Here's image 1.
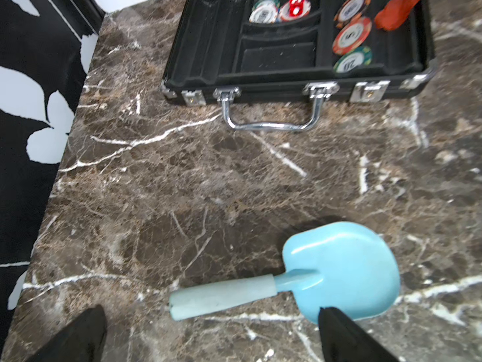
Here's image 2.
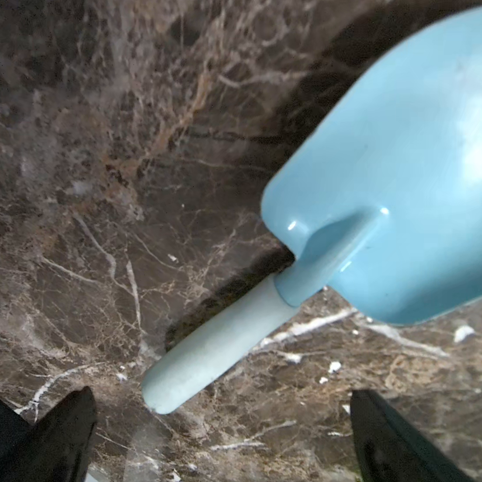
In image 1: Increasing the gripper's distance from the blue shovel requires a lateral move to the left.
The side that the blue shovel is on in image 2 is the right.
